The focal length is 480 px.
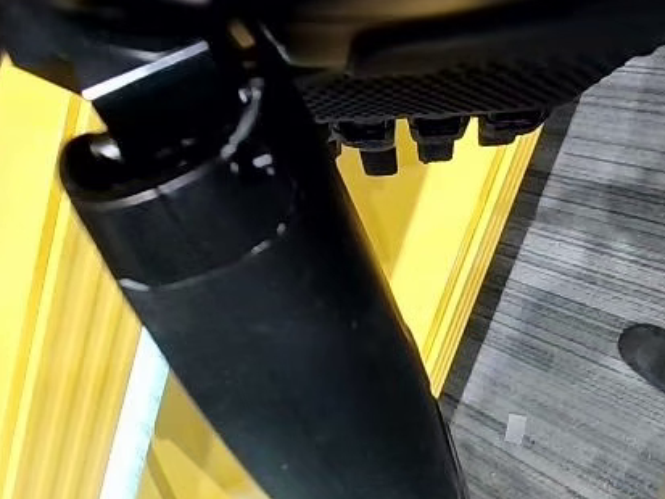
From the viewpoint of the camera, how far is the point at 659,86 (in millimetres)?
579

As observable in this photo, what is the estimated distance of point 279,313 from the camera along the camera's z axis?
0.07 m

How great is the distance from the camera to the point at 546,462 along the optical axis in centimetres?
61.7

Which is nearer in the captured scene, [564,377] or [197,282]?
[197,282]

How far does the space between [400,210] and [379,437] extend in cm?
52.4

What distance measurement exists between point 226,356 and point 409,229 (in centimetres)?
52.2

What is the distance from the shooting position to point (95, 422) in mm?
290

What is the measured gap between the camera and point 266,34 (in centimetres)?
6.1

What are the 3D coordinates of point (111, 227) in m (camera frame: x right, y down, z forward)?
(-0.026, -0.002, 0.062)

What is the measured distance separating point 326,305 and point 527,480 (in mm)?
699

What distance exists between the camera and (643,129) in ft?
1.92

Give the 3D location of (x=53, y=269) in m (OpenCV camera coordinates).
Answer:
(-0.134, 0.011, 0.257)

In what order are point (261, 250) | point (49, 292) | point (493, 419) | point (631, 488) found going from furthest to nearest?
point (493, 419), point (631, 488), point (49, 292), point (261, 250)

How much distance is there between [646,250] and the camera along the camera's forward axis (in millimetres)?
567

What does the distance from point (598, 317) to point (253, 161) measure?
0.65 metres

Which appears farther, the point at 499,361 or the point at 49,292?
the point at 499,361

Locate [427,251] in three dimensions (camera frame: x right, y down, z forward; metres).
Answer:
(0.110, 0.001, 0.560)

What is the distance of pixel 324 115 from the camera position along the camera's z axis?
3.28 inches

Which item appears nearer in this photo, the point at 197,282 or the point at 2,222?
the point at 197,282

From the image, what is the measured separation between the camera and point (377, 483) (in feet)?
0.26

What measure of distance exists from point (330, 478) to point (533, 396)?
64.7 centimetres

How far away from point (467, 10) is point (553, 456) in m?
0.69

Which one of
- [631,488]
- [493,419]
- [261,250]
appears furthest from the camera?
[493,419]
